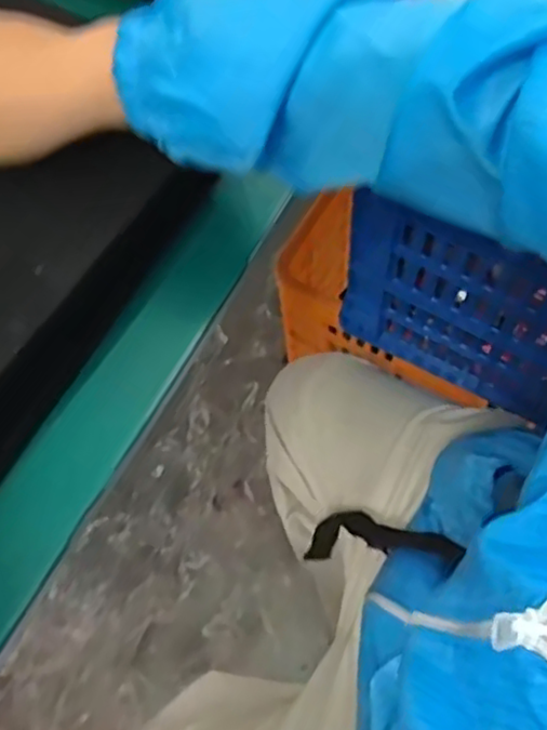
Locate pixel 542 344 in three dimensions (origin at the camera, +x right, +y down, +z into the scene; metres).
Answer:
(0.239, -0.018, 0.611)

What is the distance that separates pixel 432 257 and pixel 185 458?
2.084 feet

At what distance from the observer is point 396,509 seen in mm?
604

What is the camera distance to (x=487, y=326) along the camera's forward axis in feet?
2.087

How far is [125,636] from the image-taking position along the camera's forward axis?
1043 mm

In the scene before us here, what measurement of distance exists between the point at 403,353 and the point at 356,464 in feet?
0.518

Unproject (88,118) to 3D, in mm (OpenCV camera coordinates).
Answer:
(-93, -124, 348)

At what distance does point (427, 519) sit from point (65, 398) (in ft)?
0.872

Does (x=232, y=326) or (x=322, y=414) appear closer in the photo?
(x=322, y=414)

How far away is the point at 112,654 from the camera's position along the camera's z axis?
1023mm

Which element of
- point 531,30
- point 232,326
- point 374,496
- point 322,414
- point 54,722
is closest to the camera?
point 531,30

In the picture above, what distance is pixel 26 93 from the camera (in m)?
0.340

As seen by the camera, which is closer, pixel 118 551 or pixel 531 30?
pixel 531 30

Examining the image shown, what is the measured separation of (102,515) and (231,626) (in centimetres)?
24.6

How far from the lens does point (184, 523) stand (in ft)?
3.571

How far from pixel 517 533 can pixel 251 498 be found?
34.24 inches

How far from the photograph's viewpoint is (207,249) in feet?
1.606

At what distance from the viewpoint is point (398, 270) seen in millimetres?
637

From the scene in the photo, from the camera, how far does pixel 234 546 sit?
108.6cm

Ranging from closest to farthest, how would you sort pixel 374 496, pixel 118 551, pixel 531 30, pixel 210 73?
pixel 531 30
pixel 210 73
pixel 374 496
pixel 118 551

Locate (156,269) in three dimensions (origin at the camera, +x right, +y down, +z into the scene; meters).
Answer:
(-0.079, -0.065, 0.479)

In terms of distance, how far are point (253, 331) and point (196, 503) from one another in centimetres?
30.2

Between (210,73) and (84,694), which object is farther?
(84,694)
